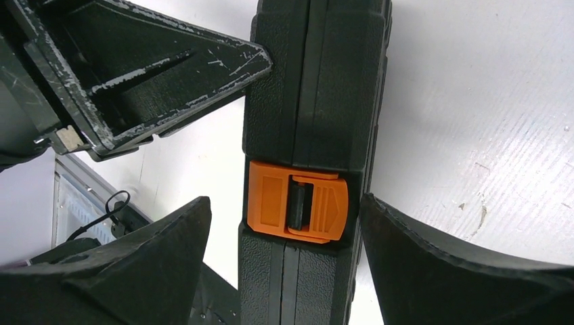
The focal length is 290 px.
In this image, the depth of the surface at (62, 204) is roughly 57 centimetres.
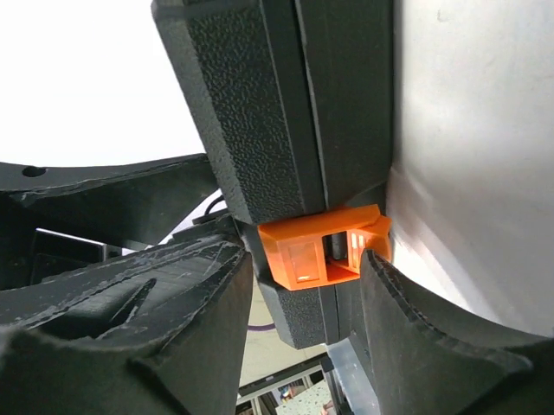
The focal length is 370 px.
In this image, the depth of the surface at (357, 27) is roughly 10 centimetres.
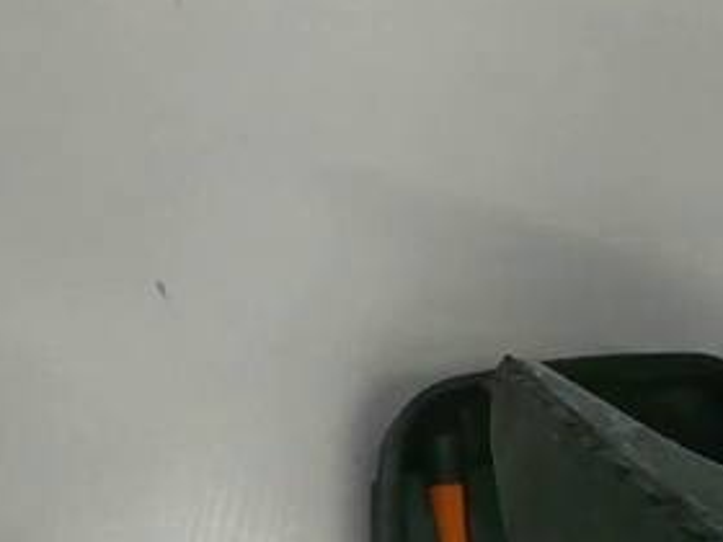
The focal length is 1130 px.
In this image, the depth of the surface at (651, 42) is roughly 47 centimetres.
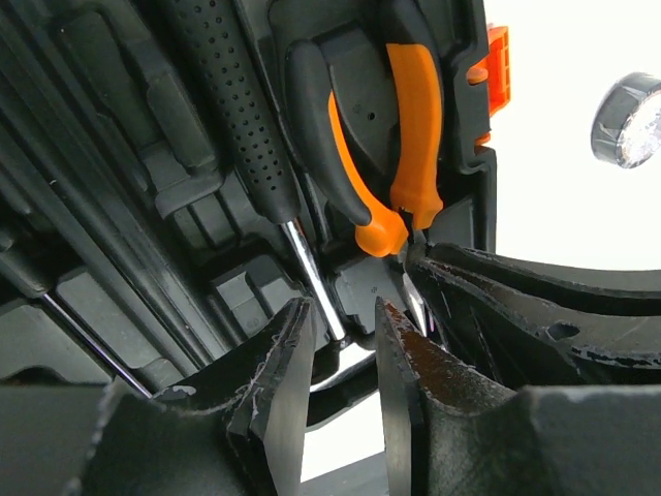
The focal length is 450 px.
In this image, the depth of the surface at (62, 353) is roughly 16 centimetres.
